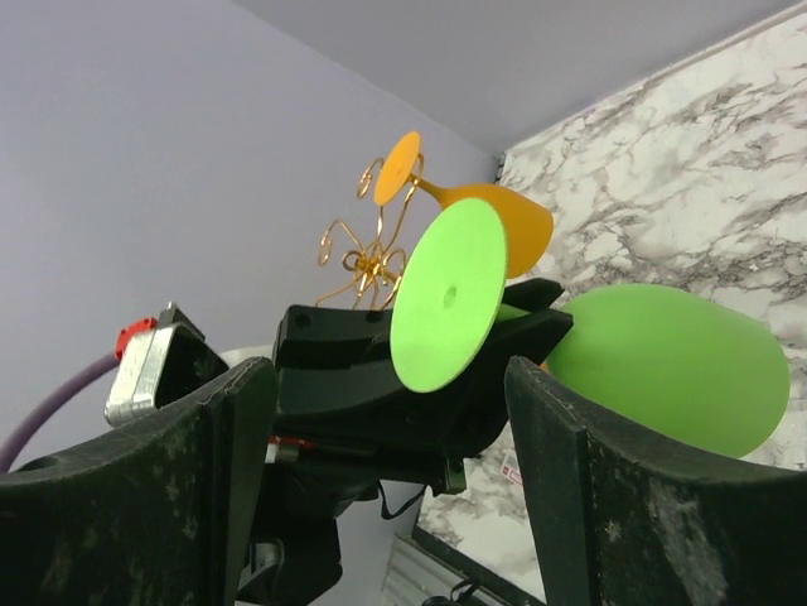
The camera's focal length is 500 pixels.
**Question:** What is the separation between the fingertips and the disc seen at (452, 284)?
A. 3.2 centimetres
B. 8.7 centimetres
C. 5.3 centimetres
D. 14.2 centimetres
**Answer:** C. 5.3 centimetres

